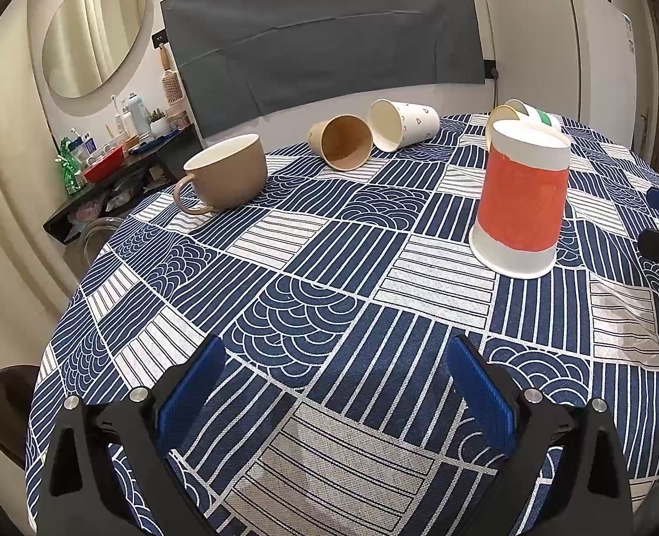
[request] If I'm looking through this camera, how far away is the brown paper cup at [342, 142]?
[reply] The camera is 0.33 meters from the brown paper cup at [342, 142].
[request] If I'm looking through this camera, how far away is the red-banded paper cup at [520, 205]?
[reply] The camera is 0.13 meters from the red-banded paper cup at [520, 205].
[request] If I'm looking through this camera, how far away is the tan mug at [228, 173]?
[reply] The camera is 0.27 meters from the tan mug at [228, 173].
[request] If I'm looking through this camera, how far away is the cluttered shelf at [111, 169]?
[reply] The camera is 0.63 meters from the cluttered shelf at [111, 169].
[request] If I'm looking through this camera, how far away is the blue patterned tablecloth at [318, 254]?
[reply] The camera is 0.22 meters from the blue patterned tablecloth at [318, 254].
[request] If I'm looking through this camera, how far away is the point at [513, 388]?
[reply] The camera is 0.07 meters from the point at [513, 388].
